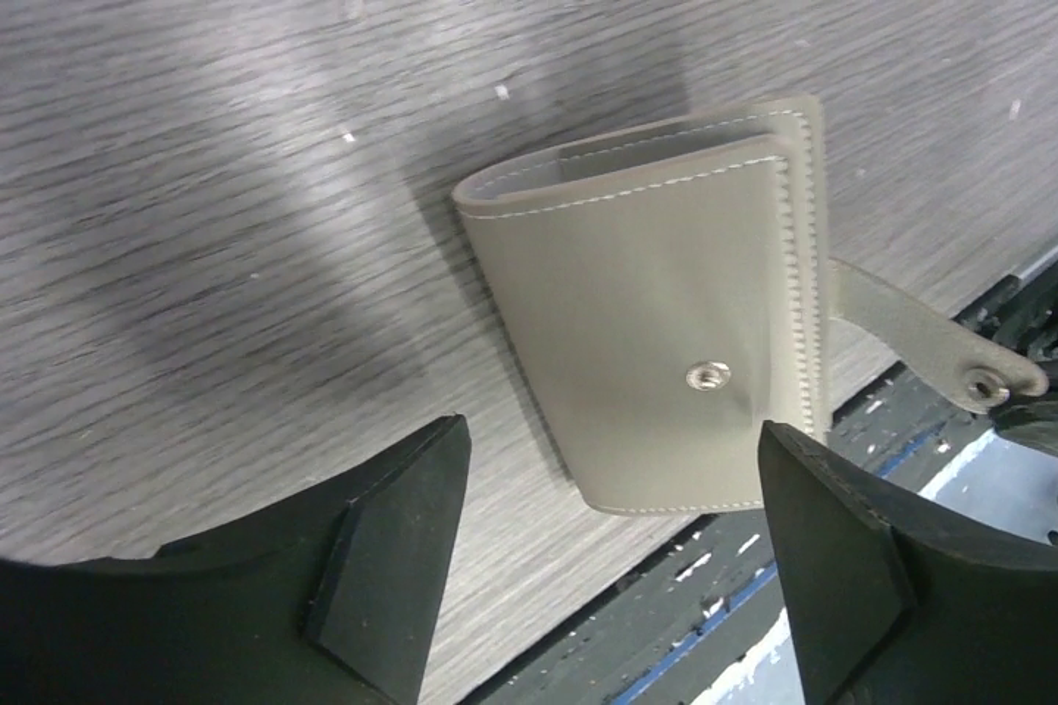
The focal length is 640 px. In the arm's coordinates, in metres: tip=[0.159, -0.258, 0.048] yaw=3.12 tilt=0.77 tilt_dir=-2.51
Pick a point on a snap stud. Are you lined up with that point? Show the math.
Snap stud: pixel (709, 376)
Going straight down, the gripper lands at: (575, 408)
Error right in the picture ≈ 0.020 m
Error up in the picture ≈ 0.013 m
Picture right, in the arm's axes = (cos(yaw), sin(yaw)) = (cos(3.12), sin(3.12)) = (-1.000, 0.022)
Picture up, in the arm's axes = (-sin(yaw), cos(yaw)) = (-0.022, -1.000)
Move = error right · picture right + error up · picture up = 0.020 · (-1.000, 0.022) + 0.013 · (-0.022, -1.000) = (-0.020, -0.013) m
Target = tip + move = (0.159, -0.258) + (-0.020, -0.013) = (0.139, -0.271) m
Distance to move = √((-0.020)² + (-0.013)²) = 0.024 m
Lined up (within 0.02 m)? 0.024 ≥ 0.02, so no
